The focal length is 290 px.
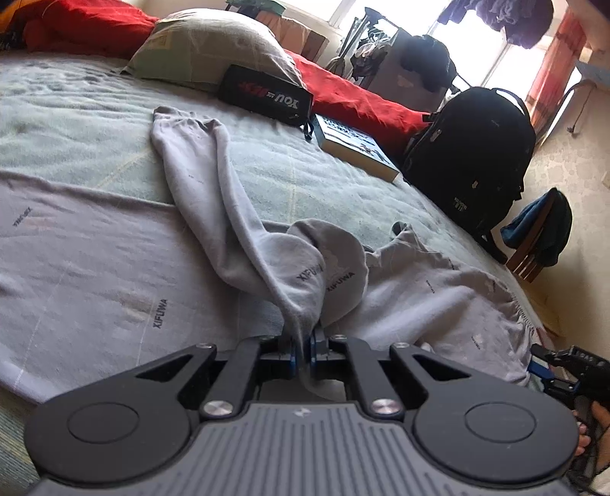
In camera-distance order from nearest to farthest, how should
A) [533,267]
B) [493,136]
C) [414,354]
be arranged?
[414,354]
[493,136]
[533,267]

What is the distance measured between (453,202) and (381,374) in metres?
0.743

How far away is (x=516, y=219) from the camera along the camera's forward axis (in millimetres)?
1112

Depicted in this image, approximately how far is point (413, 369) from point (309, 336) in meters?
0.053

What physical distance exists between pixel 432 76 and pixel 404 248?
1.837m

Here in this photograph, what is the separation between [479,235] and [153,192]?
0.771 meters

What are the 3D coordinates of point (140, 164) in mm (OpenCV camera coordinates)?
(-144, -83, 216)

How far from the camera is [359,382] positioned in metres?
0.071

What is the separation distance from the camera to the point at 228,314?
15.3 cm

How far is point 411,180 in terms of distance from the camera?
0.728 meters

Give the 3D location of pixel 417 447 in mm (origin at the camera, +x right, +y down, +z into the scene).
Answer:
(24, 40, 47)

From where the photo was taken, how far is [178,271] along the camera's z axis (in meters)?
0.156

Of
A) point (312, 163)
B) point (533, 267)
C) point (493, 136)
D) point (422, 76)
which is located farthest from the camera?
point (422, 76)

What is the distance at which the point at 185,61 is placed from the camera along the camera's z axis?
0.465 meters

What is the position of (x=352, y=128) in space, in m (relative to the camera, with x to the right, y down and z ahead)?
(0.144, -0.368, 0.748)

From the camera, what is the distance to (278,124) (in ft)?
1.731

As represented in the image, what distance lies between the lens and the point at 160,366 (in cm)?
7.5

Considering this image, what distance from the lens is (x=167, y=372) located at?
0.075 metres

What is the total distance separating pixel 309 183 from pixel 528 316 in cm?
56.3

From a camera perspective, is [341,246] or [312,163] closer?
[341,246]

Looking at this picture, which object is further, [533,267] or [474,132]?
[533,267]

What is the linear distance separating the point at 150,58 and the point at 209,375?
65.5cm

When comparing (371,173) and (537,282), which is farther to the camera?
(537,282)
